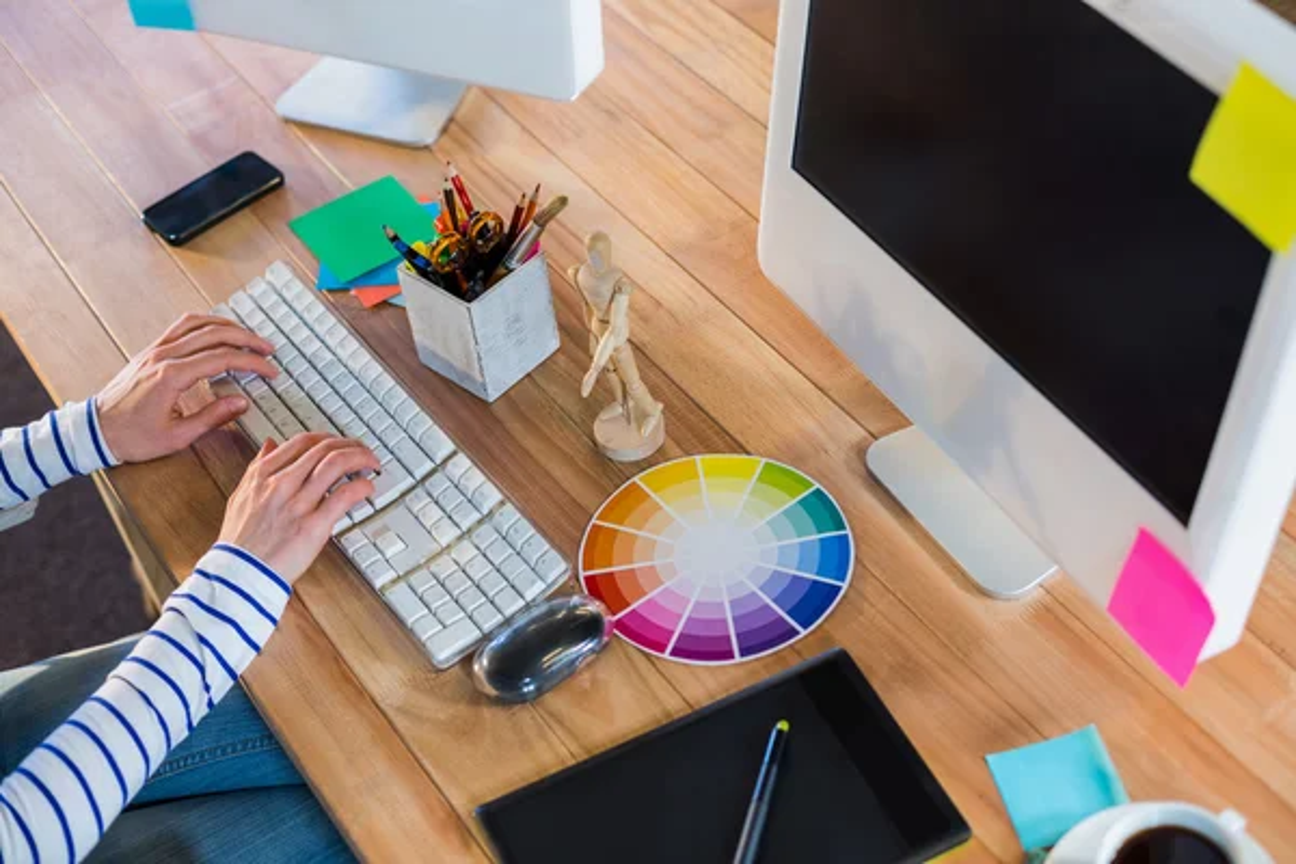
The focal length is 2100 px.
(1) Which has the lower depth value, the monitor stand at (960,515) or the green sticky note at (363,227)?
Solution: Between the monitor stand at (960,515) and the green sticky note at (363,227), the one closer to the camera is the monitor stand.
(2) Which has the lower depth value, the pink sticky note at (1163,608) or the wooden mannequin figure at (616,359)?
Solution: Between the pink sticky note at (1163,608) and the wooden mannequin figure at (616,359), the one closer to the camera is the pink sticky note.
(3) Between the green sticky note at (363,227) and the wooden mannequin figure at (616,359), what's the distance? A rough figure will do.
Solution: The actual distance between the green sticky note at (363,227) and the wooden mannequin figure at (616,359) is close to 1 foot.
